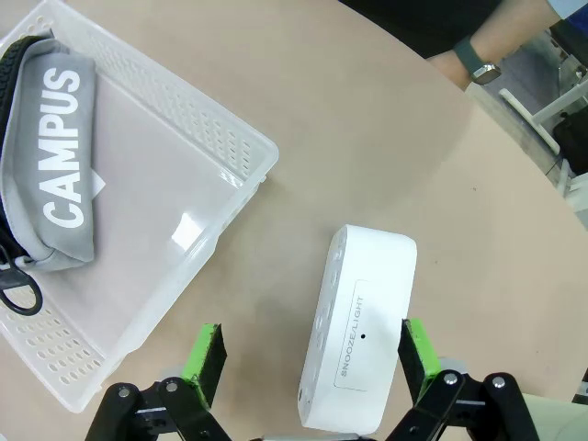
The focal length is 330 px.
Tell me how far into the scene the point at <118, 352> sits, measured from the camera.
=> 6.6 in
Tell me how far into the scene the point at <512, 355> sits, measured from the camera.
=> 10.6 in
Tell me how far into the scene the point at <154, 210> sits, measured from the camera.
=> 10.0 in
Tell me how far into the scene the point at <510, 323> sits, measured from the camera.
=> 10.8 in
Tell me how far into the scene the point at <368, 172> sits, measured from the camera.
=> 11.1 in
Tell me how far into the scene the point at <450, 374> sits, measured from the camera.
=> 3.6 in
